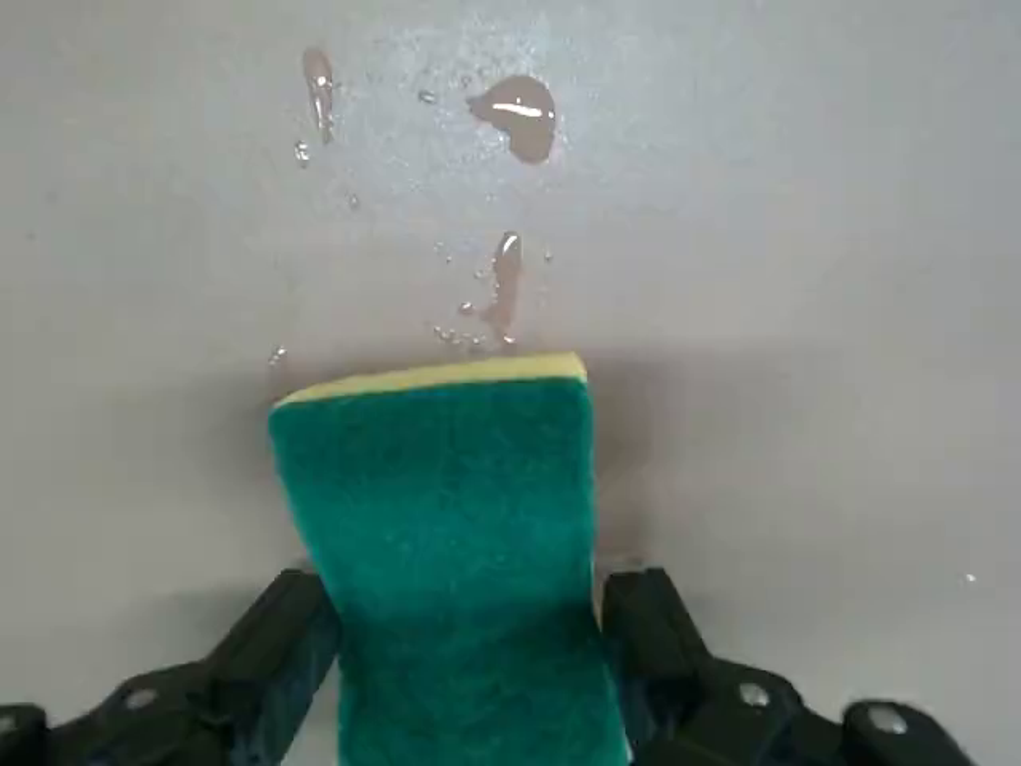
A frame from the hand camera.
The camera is 15 centimetres above the tabletop.
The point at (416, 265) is 0 centimetres above the tabletop.
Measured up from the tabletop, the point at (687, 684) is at 7 centimetres.
